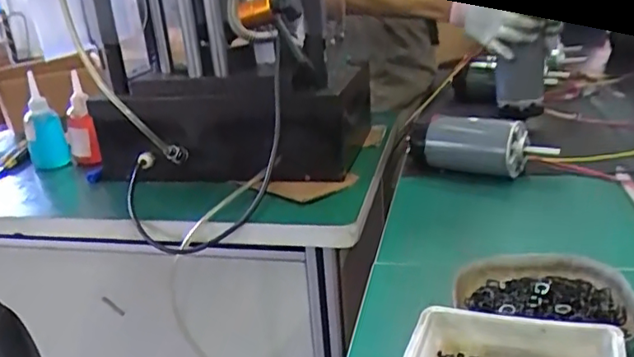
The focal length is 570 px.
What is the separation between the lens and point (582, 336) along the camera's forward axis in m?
0.400

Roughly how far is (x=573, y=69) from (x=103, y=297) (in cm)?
88.5

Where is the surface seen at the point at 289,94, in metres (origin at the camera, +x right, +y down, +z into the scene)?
(-0.040, -0.122, 0.826)

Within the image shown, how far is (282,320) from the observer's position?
82.7 centimetres

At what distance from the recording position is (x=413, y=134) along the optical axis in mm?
889

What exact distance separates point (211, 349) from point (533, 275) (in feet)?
1.615

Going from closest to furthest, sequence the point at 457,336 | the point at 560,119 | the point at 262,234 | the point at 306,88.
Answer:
the point at 457,336 < the point at 262,234 < the point at 306,88 < the point at 560,119

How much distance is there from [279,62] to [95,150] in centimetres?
38.3

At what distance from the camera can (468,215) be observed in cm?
81.5

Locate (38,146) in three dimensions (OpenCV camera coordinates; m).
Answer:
(-0.484, -0.055, 0.993)

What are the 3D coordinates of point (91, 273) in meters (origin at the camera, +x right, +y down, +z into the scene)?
(-0.337, 0.142, 0.856)

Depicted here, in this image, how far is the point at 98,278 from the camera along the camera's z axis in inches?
33.57

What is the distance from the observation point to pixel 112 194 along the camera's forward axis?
876 mm

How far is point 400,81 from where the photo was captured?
4.102 feet

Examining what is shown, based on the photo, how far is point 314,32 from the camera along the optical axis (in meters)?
0.859

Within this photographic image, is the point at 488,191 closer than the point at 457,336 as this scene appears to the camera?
No

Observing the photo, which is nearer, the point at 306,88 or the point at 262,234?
the point at 262,234

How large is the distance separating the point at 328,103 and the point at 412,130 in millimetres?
196

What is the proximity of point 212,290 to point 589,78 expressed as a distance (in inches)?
31.70

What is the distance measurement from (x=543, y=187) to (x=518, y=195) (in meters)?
0.042

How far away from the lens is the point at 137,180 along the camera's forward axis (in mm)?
857

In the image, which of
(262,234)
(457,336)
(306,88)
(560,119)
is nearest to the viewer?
(457,336)

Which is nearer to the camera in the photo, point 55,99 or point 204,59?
point 204,59
